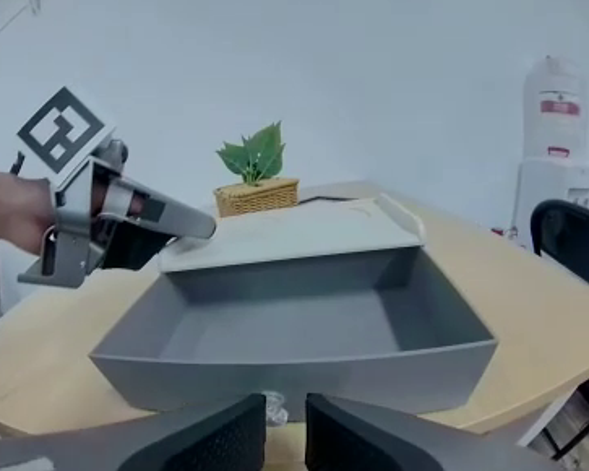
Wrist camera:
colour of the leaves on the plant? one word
Green
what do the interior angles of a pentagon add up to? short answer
540 degrees
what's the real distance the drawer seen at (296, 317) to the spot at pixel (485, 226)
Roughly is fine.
1.32 m.
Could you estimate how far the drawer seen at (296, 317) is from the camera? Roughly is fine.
0.21 m.
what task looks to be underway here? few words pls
Opening or closing a grey drawer box
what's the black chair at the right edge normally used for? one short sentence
It is used for sitting on.
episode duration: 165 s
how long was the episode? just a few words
165 seconds
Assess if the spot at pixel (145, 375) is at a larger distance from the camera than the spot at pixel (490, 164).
No.
